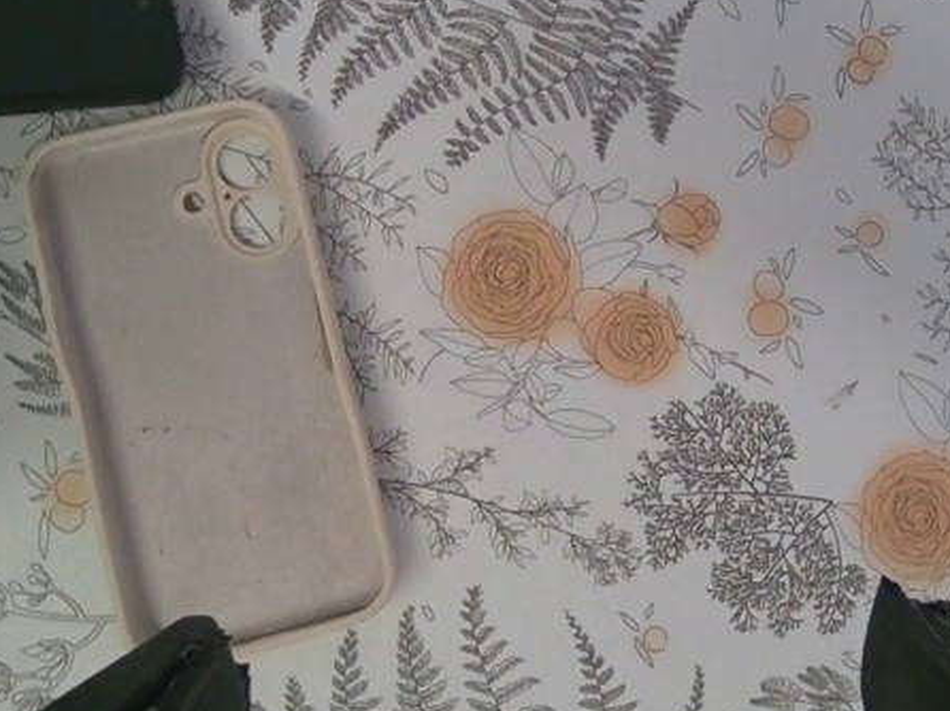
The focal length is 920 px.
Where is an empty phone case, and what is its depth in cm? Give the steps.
Location: (207, 382)
Opposite edges: (143, 120), (271, 637)
Apparent span = √((271 − 143)² + (637 − 120)²) = 533 px
True span ≈ 15.3 cm
Distance = focal length × true span / apparent span = 920 × 15.3 / 533 = 26.4 cm
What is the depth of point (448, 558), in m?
0.268
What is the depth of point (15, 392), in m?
0.259
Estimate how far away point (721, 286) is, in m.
0.280
